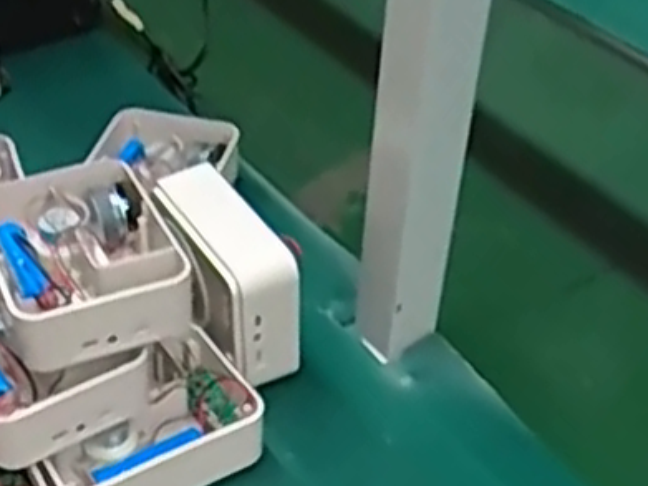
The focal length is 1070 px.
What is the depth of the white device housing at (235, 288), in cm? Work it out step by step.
Endpoints: (201, 163), (280, 378)
True size ≈ 14.6 cm
Apparent size = √((280 - 201)² + (378 - 163)²) = 229 px
Depth = focal length · true size / apparent size = 1070 · 14.6 / 229 = 68.2 cm
